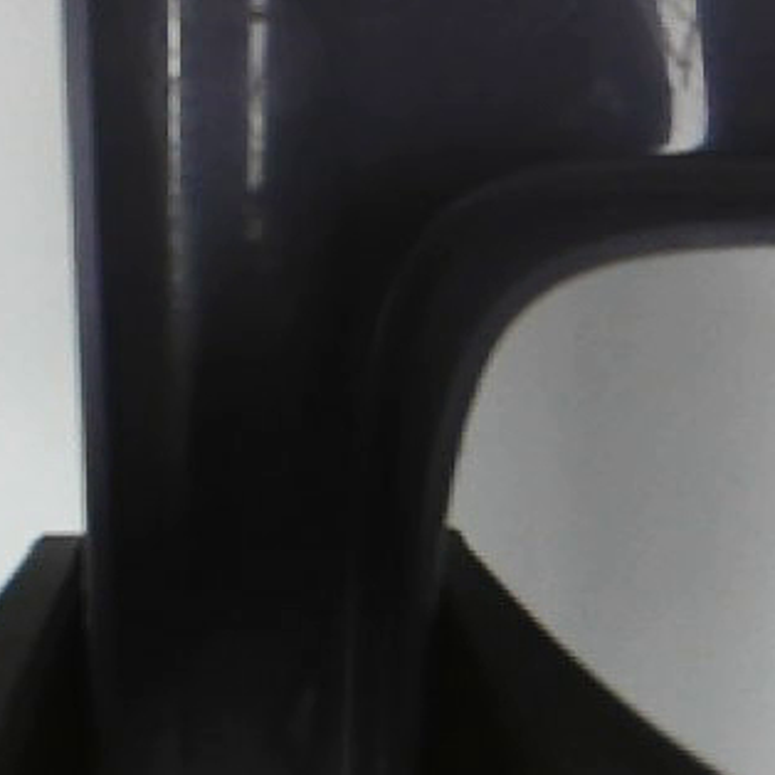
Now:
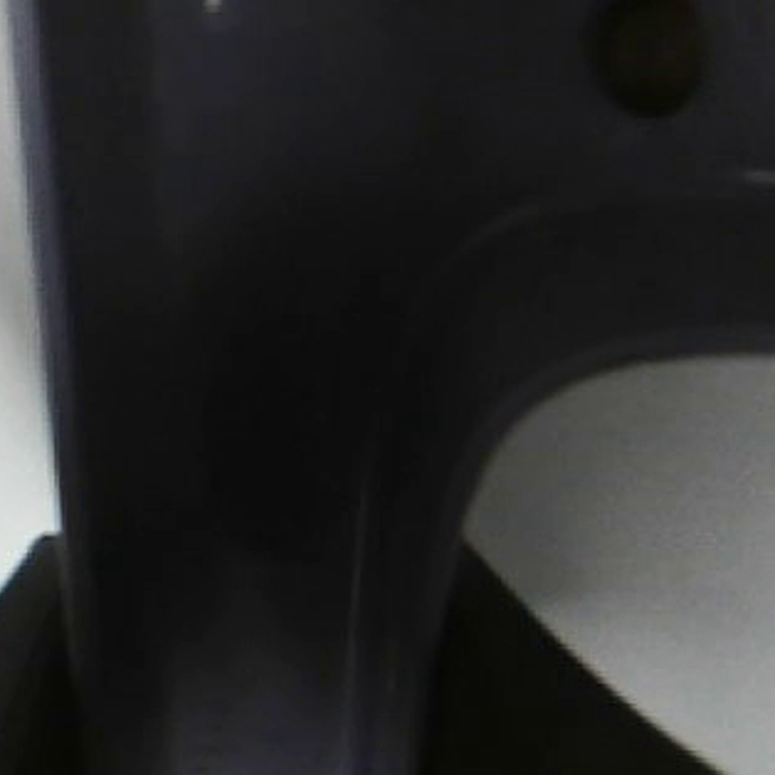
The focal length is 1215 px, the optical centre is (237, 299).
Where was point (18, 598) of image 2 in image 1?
on the gripper
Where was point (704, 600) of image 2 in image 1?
[612, 359]
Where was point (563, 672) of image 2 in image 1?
on the gripper
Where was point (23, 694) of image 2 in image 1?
on the gripper
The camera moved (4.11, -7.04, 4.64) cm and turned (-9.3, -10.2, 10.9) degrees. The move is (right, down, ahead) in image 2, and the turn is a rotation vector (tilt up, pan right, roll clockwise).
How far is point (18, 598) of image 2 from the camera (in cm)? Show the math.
Same point in image 1: it moves with the camera, so can't triangulate
Depth by eye ≈ 10.2 cm
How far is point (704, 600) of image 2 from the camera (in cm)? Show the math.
Same point in image 1: (612, 359)
Lens distortion: small
With the camera's turn undone = (612, 359) rotated by (9.3, 10.2, -10.9) degrees = (856, 58)
Disparity in y = 58 - 600 = -542 px
Pixels from centre = 58 - 299 = -241 px
Depth = (focal length × move down - pixels from centre × move ahead) / disparity = (1215 × (-7.04) - (-241) × 4.64) / (-542) = (-8553.6 - (-1118.24)) / (-542) = -7435.36 / (-542) = 13.7 cm
